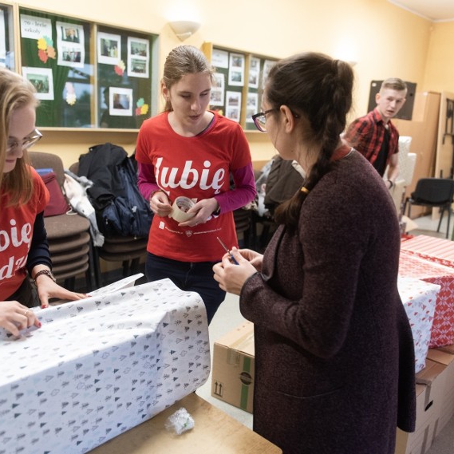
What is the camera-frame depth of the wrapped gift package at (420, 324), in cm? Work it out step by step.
Edges: (417, 279), (417, 373)
Actual size across the line of sight ~ 36.7 cm
Size in pixels = 373 - 279 = 94 px
Focal length ~ 440 px
Depth = focal length * actual size / size in pixels = 440 * 36.7 / 94 = 171.8 cm
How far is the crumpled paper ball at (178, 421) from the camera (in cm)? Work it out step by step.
Edges: (169, 430), (190, 413)
Actual size across the line of sight ~ 5.8 cm
Size in pixels = sqrt((190 - 169)**2 + (430 - 413)**2) = 27 px
Depth = focal length * actual size / size in pixels = 440 * 5.8 / 27 = 94.5 cm
